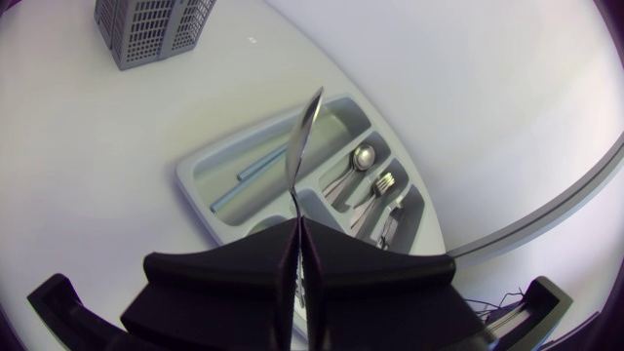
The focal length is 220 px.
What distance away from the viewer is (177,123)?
23.7cm

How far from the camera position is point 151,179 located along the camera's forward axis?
189 millimetres

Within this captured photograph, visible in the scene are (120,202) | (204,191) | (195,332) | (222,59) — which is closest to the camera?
(195,332)

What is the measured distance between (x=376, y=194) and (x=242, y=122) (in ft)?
0.88

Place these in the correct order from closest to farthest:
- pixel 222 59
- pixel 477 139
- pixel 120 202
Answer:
pixel 120 202 < pixel 222 59 < pixel 477 139

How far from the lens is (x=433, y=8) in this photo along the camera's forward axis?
1.360 ft

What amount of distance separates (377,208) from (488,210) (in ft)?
1.95

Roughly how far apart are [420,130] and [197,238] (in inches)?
25.86

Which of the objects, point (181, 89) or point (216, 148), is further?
point (181, 89)

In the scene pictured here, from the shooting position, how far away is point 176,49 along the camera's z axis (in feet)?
0.89

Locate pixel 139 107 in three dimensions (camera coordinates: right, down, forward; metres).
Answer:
(-0.198, -0.069, 0.211)

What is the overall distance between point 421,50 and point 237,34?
487mm

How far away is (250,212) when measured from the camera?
0.24 metres

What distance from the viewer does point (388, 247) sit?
34.7 centimetres

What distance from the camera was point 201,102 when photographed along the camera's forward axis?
27.2 cm

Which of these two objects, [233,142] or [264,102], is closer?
[233,142]

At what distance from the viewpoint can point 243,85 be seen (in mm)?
339

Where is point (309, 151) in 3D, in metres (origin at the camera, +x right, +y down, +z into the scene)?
(0.011, -0.020, 0.354)

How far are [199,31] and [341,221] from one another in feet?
1.16

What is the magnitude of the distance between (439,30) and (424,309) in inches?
26.31

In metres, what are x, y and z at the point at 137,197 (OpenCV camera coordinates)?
(-0.162, 0.032, 0.172)

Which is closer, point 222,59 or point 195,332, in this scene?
point 195,332

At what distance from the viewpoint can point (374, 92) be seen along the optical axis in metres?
0.63
